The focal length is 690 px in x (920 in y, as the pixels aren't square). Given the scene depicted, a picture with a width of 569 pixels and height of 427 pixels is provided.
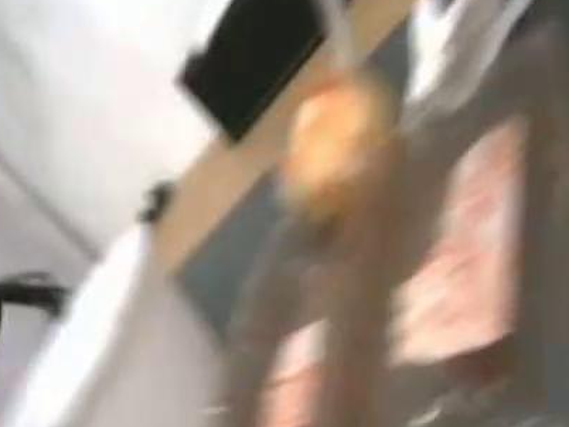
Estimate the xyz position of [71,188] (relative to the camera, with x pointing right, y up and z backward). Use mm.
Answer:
(-365, 31, -1158)

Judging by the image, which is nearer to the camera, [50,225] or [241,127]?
[241,127]

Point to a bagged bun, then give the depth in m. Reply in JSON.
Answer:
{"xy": [333, 137], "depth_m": 0.452}

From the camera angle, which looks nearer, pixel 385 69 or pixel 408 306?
pixel 408 306

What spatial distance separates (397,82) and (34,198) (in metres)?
0.834

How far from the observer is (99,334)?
0.588m

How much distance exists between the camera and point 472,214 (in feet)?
1.097

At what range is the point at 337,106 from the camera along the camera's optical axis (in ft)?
1.512

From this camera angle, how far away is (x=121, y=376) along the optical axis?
41.2 cm

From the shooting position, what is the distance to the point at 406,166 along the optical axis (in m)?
0.426

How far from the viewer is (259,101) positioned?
2.834 ft

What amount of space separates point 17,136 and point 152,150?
0.779 feet

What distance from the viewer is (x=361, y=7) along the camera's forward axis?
0.733 metres

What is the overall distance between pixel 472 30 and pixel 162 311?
9.10 inches

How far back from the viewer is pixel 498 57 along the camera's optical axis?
16.44 inches

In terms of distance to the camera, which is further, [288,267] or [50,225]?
[50,225]

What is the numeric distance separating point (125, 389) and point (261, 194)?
11.58 inches

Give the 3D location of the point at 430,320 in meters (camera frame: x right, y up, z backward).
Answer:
(0.064, -0.036, -0.309)
